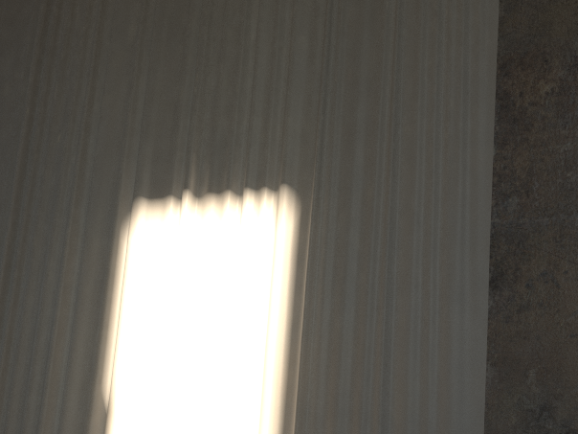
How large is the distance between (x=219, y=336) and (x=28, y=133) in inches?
137

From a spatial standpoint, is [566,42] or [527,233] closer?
[527,233]

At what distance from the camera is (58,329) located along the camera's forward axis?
8.49 meters

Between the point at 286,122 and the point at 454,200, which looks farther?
the point at 286,122

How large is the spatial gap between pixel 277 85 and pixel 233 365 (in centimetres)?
279

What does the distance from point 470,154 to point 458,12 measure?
4.52ft

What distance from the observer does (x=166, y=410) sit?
301 inches

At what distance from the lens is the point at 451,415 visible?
668 centimetres

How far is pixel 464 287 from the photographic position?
7094 mm

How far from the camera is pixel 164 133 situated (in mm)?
8912

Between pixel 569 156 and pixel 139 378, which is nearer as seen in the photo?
pixel 569 156

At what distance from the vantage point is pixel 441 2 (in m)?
8.21

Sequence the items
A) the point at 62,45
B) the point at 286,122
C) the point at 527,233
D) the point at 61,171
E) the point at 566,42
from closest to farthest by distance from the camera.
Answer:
1. the point at 527,233
2. the point at 566,42
3. the point at 286,122
4. the point at 61,171
5. the point at 62,45

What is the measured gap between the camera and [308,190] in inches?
317

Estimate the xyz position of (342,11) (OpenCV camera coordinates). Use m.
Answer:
(0.51, -1.91, 8.59)

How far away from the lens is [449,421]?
667 cm

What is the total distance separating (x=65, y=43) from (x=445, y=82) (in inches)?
173

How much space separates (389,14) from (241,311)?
3.09 metres

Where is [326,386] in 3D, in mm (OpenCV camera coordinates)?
(330, 1460, 7217)

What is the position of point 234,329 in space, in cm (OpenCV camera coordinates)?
(-50, 102, 773)

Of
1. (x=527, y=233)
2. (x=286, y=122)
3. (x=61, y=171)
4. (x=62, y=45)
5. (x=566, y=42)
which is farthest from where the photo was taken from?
(x=62, y=45)

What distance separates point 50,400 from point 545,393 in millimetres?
4752

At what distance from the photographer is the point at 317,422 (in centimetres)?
711
